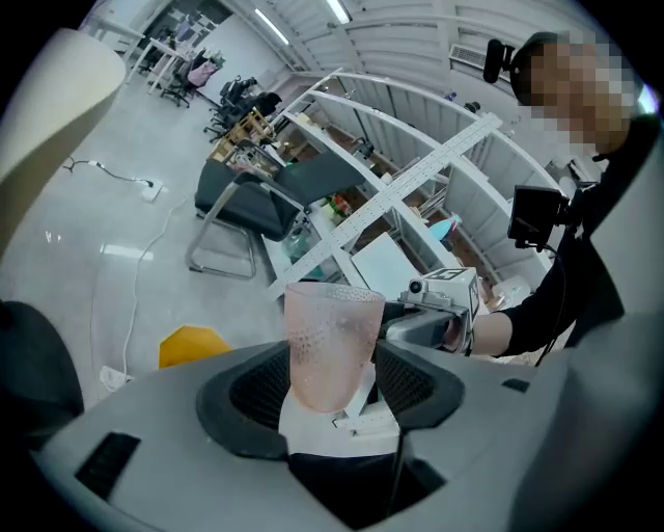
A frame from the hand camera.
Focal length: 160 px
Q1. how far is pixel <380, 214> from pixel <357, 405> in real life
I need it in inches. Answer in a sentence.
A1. Measured point to point, pixel <357, 405> and pixel <380, 214> are 43.6 inches apart.

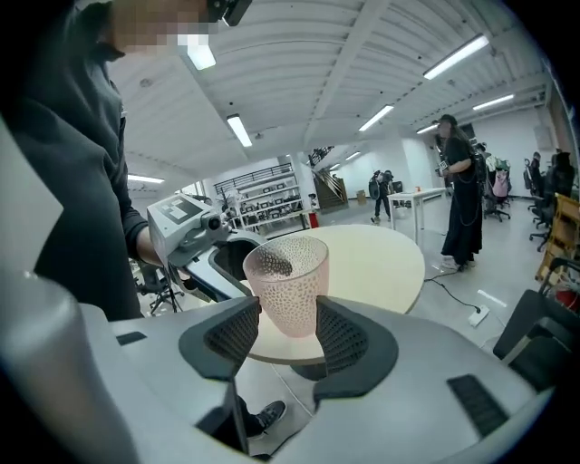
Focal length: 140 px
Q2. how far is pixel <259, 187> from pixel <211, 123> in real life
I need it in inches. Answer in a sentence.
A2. Measured point to point, pixel <211, 123> and pixel <259, 187> are 87.1 inches apart.

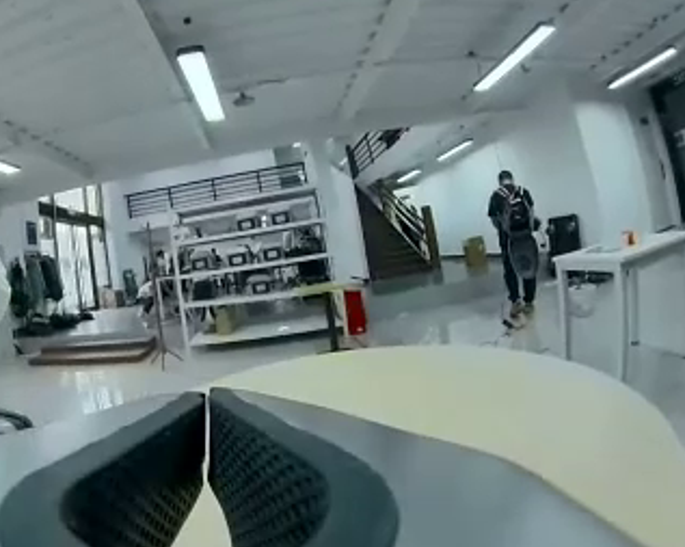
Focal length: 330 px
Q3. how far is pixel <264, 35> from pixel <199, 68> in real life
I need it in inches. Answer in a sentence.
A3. Measured point to point, pixel <199, 68> and pixel <264, 35> are 29.5 inches apart.

